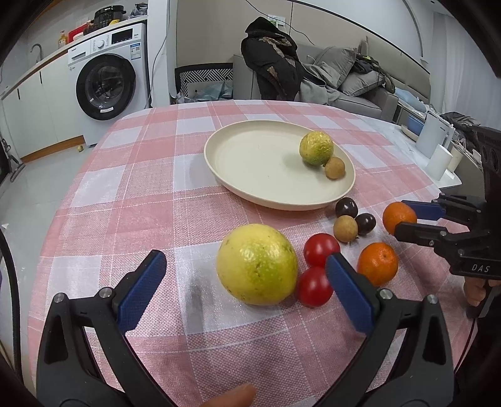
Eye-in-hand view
How wide must the gripper open to fit around the large yellow citrus in cm? Roughly is fine. Don't use digits. Six centimetres.
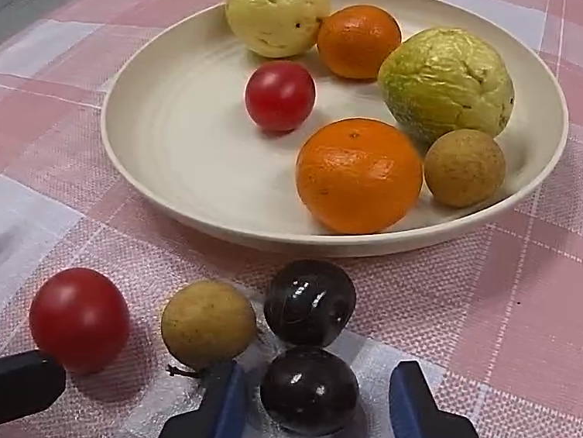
How wide must the gripper open to fit around the small tomato in cm? Roughly is fine. Don't use digits. Three centimetres.
